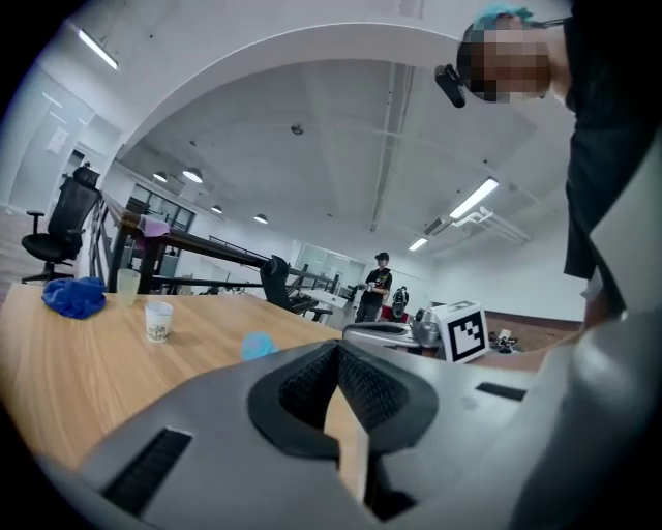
[request] Could you check which is nearer to the camera, the point at <318, 178> or the point at <271, 153>?
[reply] point at <271, 153>
[request] How much distance separates the camera from the crumpled light blue wad at pixel <260, 345>? (in meters)
[reply] 0.42
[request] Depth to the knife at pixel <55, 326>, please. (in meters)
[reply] knife not visible
